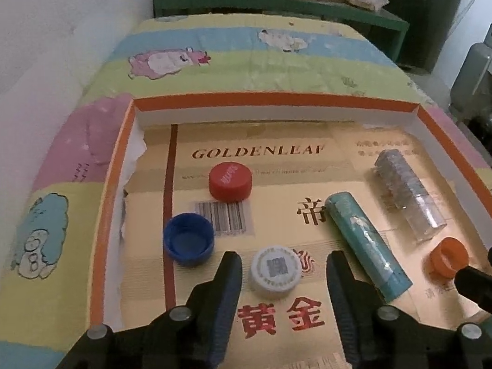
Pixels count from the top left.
**Question:** If you trim the photo inward from its right edge, which gets cut off first, the teal lighter at (x=366, y=244) or the blue cap at (x=189, y=238)?
A) the blue cap
B) the teal lighter
**Answer:** B)

**Question:** Which direction, right or left, must x grow across the image so that the white cap at (x=275, y=270) gets a smaller x than the teal lighter at (x=366, y=244)?
A) left
B) right
**Answer:** B)

